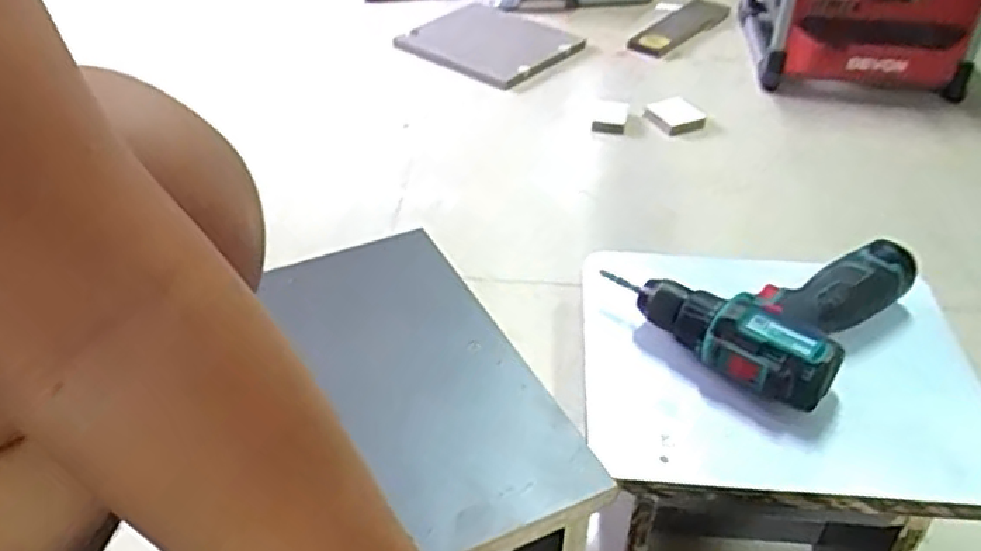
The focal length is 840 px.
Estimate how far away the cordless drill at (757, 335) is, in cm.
69.9
